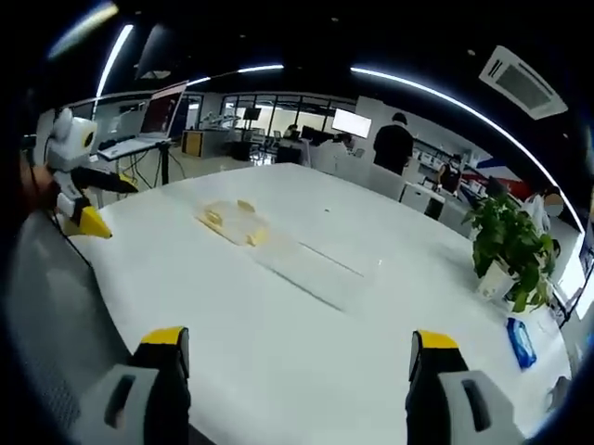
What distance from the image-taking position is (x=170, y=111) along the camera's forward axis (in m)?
0.494

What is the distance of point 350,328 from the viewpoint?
0.247 metres

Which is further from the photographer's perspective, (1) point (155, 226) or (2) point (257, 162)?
(2) point (257, 162)

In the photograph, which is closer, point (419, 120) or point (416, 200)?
point (416, 200)

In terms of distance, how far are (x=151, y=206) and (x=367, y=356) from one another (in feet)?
1.878

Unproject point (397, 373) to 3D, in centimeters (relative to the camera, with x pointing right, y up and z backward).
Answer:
(13.0, -17.5, -18.6)

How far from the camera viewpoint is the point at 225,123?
465.5cm

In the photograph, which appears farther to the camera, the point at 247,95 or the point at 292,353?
the point at 247,95

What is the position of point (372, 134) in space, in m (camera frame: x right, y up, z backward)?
(1.834, 2.574, -4.085)

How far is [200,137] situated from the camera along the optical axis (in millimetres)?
3993

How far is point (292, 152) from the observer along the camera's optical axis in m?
4.145

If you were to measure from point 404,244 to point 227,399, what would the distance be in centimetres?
56.5

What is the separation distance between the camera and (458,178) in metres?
2.782

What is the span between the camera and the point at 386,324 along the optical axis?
10.22 inches

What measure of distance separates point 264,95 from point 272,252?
6.106m

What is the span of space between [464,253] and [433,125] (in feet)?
15.106

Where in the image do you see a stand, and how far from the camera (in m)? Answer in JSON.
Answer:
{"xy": [164, 162], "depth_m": 0.712}

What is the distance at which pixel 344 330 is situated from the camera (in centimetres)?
24.3

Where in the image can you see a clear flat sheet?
(320,273)
